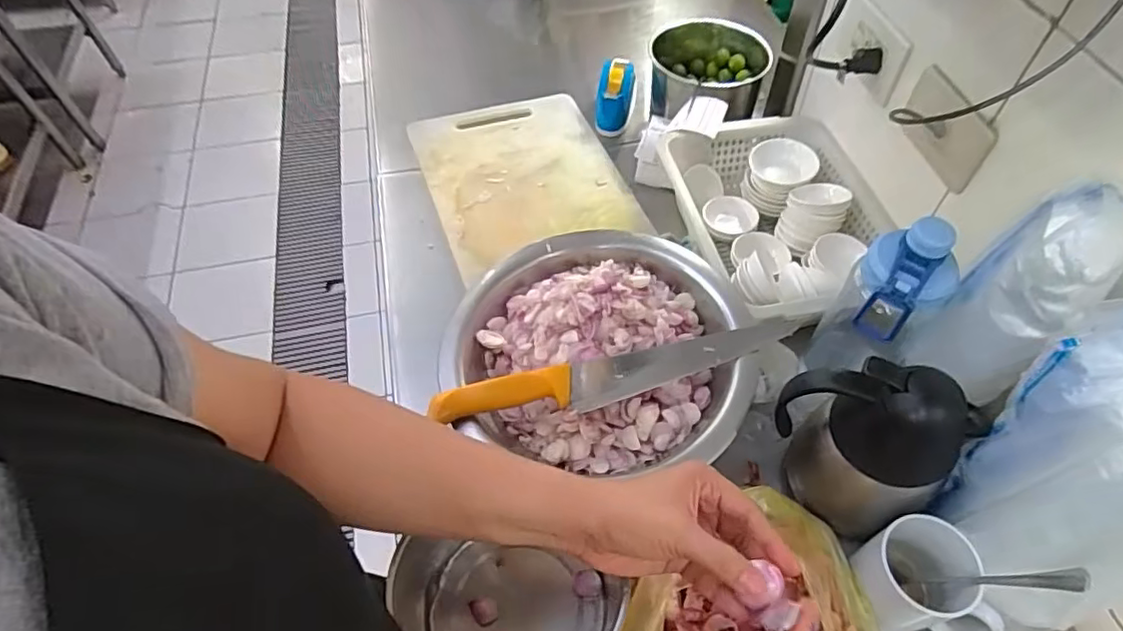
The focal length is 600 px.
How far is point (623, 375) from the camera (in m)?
0.568
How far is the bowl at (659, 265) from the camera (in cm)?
63.3
